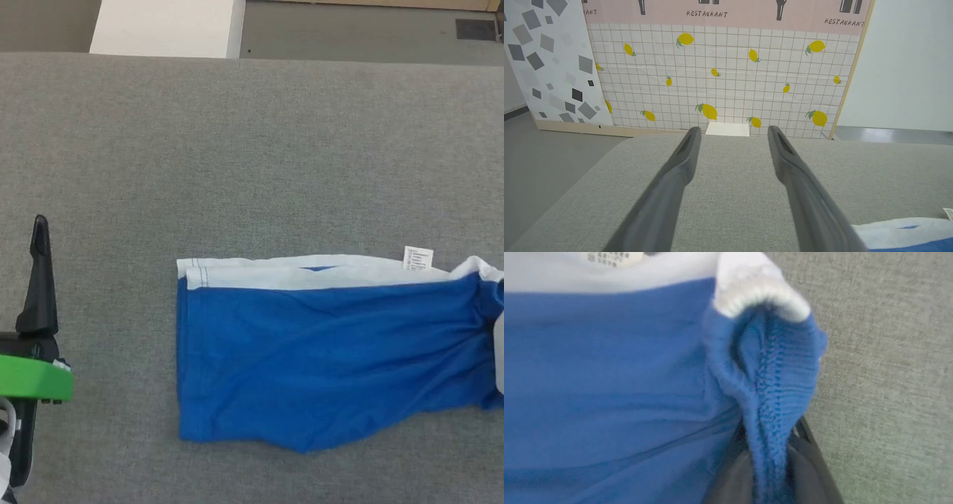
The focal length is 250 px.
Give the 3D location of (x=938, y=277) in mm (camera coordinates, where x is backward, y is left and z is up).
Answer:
(-82, -80, 39)

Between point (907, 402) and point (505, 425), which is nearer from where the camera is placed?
point (907, 402)

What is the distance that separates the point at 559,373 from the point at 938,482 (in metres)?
0.152

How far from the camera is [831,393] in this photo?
0.091m

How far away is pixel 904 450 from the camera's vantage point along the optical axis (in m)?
0.085

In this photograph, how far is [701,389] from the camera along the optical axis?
0.312 ft

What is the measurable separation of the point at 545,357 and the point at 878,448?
0.439ft

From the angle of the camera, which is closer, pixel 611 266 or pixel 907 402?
pixel 907 402

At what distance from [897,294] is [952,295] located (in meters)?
0.021

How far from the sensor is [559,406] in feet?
0.335

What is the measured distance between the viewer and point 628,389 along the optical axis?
9.8cm

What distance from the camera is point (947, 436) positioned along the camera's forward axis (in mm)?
82

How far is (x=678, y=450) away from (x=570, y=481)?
0.148 feet

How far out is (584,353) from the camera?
0.102 meters

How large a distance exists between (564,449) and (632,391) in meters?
0.035

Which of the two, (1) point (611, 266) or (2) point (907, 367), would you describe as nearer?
(2) point (907, 367)

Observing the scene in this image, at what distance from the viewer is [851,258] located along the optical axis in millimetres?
89

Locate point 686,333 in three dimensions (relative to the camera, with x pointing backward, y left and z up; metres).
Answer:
(-0.095, 0.015, 0.017)

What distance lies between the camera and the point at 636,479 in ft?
0.320

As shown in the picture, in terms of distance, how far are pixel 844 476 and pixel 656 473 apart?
0.238ft

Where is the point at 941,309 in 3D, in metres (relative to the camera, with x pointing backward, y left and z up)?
(-0.082, -0.080, 0.026)
